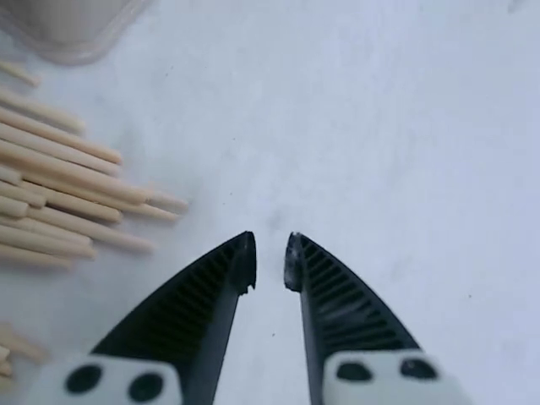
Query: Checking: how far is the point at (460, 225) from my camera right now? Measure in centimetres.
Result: About 23.1 centimetres.
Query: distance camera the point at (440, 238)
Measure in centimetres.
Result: About 22.4 centimetres.
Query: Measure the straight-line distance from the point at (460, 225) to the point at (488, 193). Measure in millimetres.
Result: About 35 millimetres.
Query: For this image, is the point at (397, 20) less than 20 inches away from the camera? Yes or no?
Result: Yes.
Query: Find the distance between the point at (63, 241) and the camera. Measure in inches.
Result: About 6.0 inches.
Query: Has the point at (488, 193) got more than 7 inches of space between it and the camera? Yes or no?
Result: Yes.
